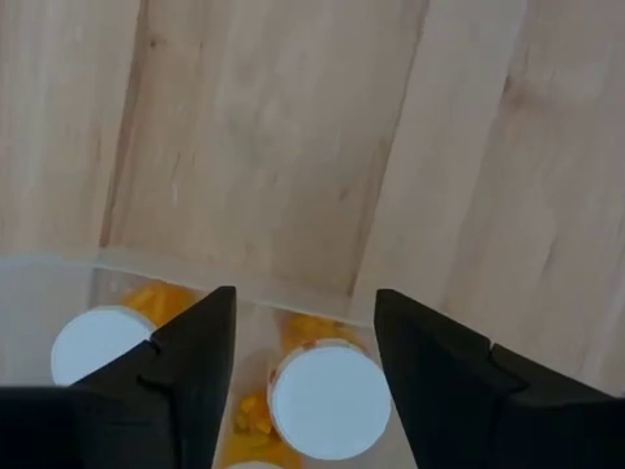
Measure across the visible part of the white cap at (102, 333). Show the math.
Actual size ~ 4.0 cm
Edge pixels: (51, 363), (138, 313)
Size in the image = sqrt((138 - 51)**2 + (363 - 313)**2) = 100 px
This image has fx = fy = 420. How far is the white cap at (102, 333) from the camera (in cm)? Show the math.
Distance from the camera = focal length * actual size / size in the image = 420 * 4.0 / 100 = 16.8 cm
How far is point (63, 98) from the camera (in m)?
0.217
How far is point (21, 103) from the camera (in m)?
0.218
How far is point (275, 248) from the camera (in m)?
0.223
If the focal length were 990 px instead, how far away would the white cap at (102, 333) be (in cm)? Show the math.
Distance from the camera = focal length * actual size / size in the image = 990 * 4.0 / 100 = 39.6 cm
